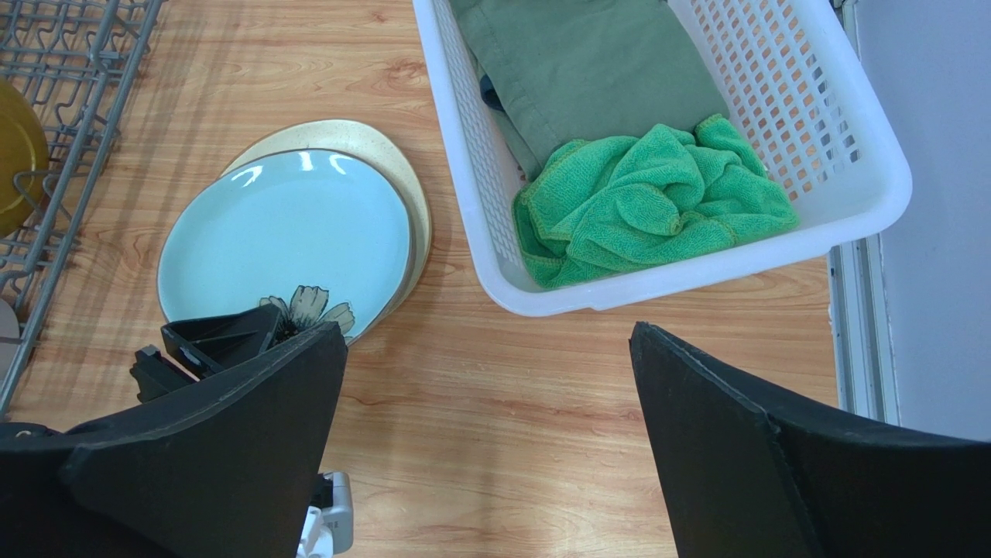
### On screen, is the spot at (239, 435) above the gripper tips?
No.

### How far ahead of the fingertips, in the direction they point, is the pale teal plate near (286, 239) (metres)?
Approx. 0.207 m.

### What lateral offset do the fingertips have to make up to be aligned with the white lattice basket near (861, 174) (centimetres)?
Approximately 23.3 cm right.

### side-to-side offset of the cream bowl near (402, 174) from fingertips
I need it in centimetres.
Close to 7.3 cm left.

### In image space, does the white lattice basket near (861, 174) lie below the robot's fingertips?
No.

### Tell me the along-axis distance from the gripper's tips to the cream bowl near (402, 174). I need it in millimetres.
249 mm or so.

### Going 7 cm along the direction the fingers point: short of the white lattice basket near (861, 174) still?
Yes

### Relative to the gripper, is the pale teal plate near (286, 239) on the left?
Yes

